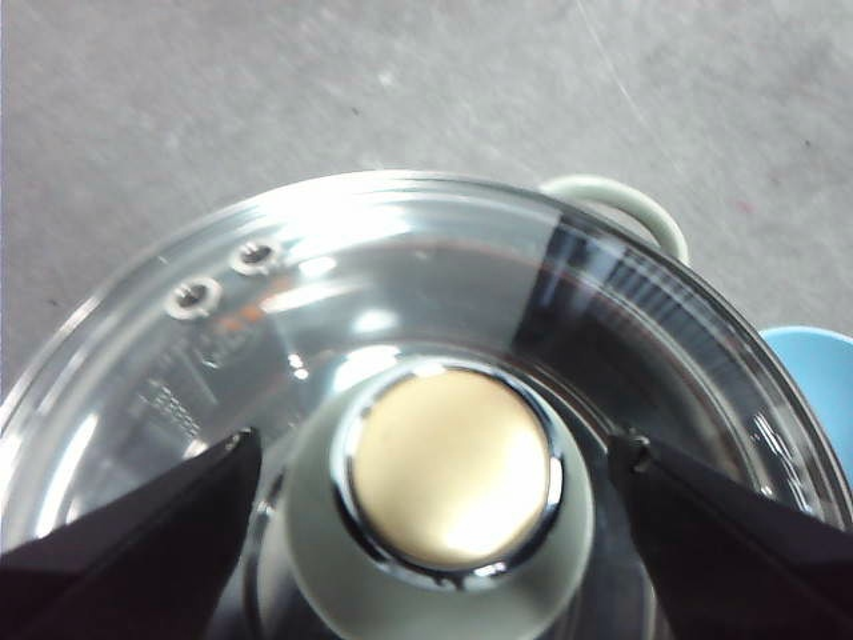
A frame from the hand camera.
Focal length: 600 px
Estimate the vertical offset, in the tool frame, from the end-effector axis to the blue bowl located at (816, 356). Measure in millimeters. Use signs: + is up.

-52

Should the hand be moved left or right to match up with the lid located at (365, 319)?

left

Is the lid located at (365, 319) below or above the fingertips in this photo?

above

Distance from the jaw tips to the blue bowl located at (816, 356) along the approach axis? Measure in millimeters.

164

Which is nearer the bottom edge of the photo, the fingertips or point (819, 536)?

point (819, 536)

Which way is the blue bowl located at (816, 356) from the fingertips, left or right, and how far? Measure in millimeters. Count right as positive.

190

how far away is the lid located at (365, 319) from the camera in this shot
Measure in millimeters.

243

